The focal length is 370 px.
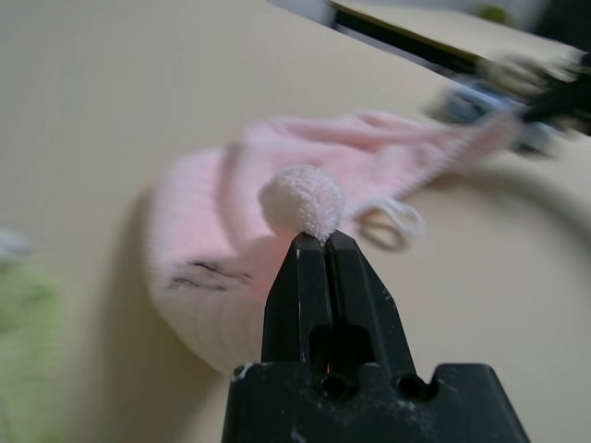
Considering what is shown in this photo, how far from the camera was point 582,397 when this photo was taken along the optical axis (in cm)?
20.2

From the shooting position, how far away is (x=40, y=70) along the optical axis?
1.382ft

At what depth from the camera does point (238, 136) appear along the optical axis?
1.225ft

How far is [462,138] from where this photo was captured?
0.354 metres

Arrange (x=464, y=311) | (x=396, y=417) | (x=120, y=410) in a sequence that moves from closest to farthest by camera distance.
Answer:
(x=396, y=417)
(x=120, y=410)
(x=464, y=311)

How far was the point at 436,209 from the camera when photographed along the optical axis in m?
0.314

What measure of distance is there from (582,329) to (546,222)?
12.9cm

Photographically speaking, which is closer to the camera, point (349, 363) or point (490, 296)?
point (349, 363)

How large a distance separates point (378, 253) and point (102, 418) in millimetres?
186

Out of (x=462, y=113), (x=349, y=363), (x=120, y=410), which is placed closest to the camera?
(x=349, y=363)

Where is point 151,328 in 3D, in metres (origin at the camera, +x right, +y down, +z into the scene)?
(-0.073, 0.055, 0.193)

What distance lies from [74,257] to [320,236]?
17.3 cm

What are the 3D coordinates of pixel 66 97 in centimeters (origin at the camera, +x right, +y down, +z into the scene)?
(-23.4, -13.2, 37.9)

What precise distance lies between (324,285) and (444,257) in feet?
0.648

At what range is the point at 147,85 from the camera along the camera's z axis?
1.439ft

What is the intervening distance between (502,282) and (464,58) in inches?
46.28

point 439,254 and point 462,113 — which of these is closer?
point 439,254

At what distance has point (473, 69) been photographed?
3.865 feet

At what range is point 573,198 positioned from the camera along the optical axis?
1.300ft

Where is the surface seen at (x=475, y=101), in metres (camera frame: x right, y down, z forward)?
(0.260, -0.173, 0.510)

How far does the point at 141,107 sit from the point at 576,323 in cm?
42.9

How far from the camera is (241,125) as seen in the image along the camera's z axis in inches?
15.51

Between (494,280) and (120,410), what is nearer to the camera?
(120,410)
